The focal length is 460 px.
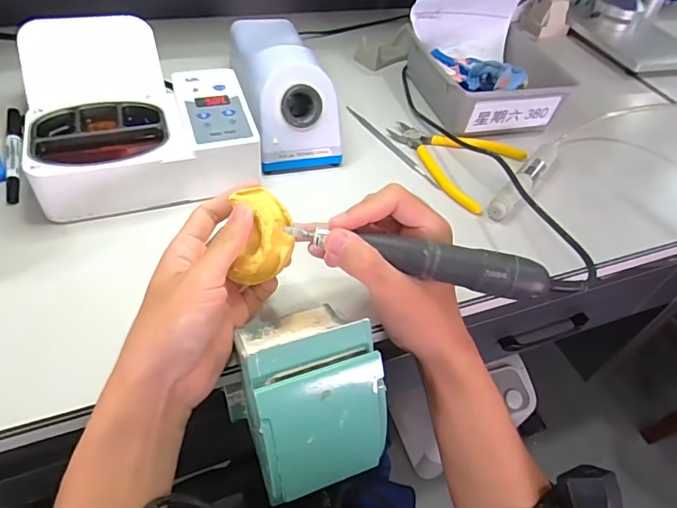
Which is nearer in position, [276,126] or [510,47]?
[276,126]

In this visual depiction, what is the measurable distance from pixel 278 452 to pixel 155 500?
3.07 inches

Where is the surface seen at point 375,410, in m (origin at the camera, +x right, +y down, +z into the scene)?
(0.022, 0.093, 0.276)

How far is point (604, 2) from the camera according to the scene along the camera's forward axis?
0.792 meters

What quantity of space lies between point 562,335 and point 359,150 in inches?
13.48

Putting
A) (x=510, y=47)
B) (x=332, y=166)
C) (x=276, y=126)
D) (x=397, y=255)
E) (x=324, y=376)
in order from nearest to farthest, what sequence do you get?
1. (x=324, y=376)
2. (x=397, y=255)
3. (x=276, y=126)
4. (x=332, y=166)
5. (x=510, y=47)

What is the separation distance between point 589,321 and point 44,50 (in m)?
0.673

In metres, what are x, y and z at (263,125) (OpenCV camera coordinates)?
(-0.071, -0.122, 0.439)

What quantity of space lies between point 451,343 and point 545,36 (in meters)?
0.700

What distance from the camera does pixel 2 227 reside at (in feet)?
1.262

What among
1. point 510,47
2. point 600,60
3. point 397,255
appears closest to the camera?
point 397,255

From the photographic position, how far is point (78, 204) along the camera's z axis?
0.390m

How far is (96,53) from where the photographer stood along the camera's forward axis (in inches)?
18.25

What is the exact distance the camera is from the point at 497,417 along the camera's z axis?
12.77 inches

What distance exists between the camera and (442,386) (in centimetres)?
32.7

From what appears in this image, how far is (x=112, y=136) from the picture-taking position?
41.1cm

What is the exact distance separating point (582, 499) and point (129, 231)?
0.395m

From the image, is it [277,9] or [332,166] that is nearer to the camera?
[332,166]

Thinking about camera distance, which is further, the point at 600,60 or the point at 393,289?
the point at 600,60

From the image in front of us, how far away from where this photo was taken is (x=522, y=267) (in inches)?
11.12

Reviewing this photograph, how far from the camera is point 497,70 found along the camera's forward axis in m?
0.537

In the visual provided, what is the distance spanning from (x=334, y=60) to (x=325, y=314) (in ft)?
1.425

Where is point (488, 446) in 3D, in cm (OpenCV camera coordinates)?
(10.4, 13.4, 32.3)
